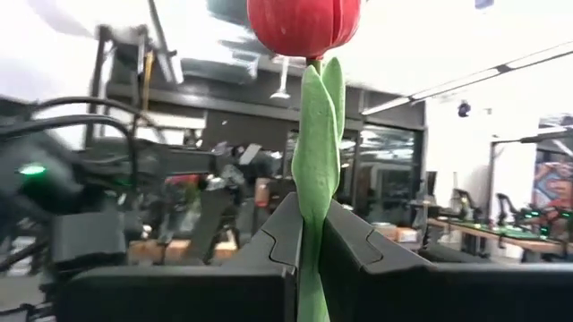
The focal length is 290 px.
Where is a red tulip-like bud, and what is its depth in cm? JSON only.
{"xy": [301, 27], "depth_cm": 9.0}
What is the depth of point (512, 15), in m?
2.396
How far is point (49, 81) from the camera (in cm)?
309.6
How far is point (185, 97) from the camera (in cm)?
439.9
